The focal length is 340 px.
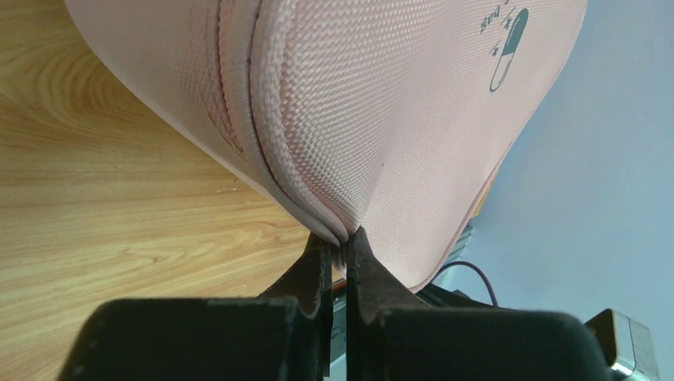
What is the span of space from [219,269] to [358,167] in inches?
5.92

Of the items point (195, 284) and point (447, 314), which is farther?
point (195, 284)

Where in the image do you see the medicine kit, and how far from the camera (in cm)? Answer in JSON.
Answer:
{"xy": [381, 103], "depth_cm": 10.9}

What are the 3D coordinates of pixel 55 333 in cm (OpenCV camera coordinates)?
(-13.4, 6.5, 15.8)

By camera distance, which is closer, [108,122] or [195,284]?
[108,122]

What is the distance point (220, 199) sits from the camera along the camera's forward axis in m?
0.198

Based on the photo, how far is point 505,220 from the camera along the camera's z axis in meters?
0.720

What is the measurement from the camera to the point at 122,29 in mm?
88

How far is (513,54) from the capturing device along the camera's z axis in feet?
0.572

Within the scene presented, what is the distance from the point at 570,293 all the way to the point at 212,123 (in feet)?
2.557

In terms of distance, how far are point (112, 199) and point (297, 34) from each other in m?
0.127

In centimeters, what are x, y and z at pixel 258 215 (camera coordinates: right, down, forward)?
(-5.6, 1.4, 22.7)

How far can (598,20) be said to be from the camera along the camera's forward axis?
1.952 feet

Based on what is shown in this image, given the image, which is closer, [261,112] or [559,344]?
[559,344]

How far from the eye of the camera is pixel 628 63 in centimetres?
57.9

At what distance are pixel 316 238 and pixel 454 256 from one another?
0.665 meters

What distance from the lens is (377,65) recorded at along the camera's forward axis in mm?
99

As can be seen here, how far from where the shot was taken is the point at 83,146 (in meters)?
0.135
